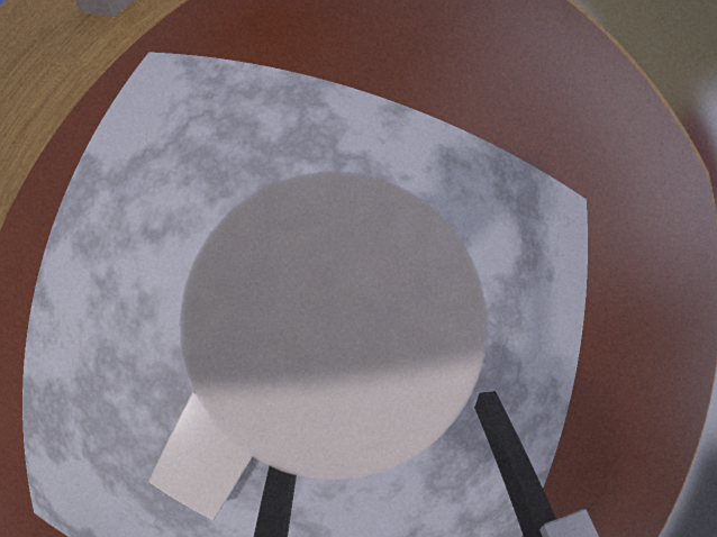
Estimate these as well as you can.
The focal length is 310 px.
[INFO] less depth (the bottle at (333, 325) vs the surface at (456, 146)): the bottle at (333, 325)
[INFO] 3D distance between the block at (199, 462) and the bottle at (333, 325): 6 inches
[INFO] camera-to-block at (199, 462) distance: 5 inches
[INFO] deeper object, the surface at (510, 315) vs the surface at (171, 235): the surface at (510, 315)
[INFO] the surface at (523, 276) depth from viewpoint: 8 inches
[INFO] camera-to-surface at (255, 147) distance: 7 inches
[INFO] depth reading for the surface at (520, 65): 10 inches
